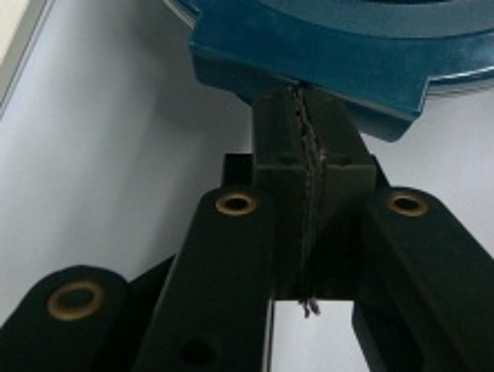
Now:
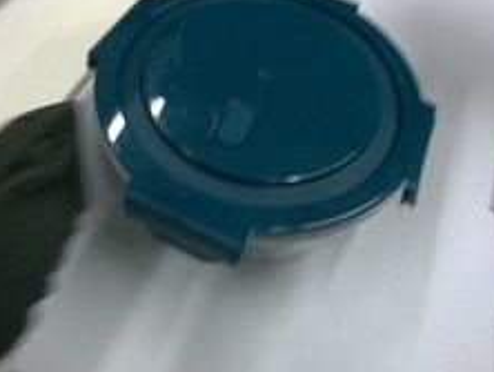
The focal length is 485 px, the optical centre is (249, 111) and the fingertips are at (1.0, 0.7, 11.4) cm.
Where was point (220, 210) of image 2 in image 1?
[361, 57]
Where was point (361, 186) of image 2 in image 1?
out of view
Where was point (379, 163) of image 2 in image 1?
out of view
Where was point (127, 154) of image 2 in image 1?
out of view
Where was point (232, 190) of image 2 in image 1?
[372, 17]
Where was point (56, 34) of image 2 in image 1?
out of view
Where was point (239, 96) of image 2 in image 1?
out of view
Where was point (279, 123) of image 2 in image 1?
out of view
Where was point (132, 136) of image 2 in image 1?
out of view
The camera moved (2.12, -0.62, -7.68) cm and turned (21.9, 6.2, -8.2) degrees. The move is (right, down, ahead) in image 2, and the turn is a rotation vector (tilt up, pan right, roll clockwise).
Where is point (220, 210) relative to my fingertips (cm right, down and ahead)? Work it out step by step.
Same point in image 1: (361, 57)
Lens distortion: small
Without the rotation = (361, 57) rotated by (-21.9, -6.2, 8.2) degrees = (303, 258)
Disparity in x = 303 - 220 = 83 px
Pixels from centre = 303 - 249 = 54 px
Depth = (focal length * move right - pixels from centre * move ahead) / disparity = (485 * 2.12 - 54 * (-7.68)) / 83 = (1028.2 - (-414.72)) / 83 = 1442.92 / 83 = 17.4 cm
Right of the camera = (x - centre x) * depth / focal length = (220 - 249) * 17.4 / 485 = -1.0 cm
Down from the camera = (y - centre y) * depth / focal length = (210 - 111) * 17.4 / 485 = 3.6 cm
Offset = (right, down, depth) - fingertips = (-1.0, 3.6, 17.4) - (1.0, 0.7, 11.4) = (-2.0, 2.9, 6.0) cm
Would closing now pinch that exact spot? no
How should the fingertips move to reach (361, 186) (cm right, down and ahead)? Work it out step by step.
Same point in image 1: out of view, so can't triangulate
Depth: about 19.0 cm
Right of the camera = (x - centre x) * depth / focal length = (361 - 249) * 19.0 / 485 = 4.4 cm
Down from the camera = (y - centre y) * depth / focal length = (186 - 111) * 19.0 / 485 = 2.9 cm
Offset = (right, down, depth) - fingertips = (4.4, 2.9, 19.0) - (1.0, 0.7, 11.4) = (3.4, 2.2, 7.6) cm
Would closing now pinch that exact spot? no
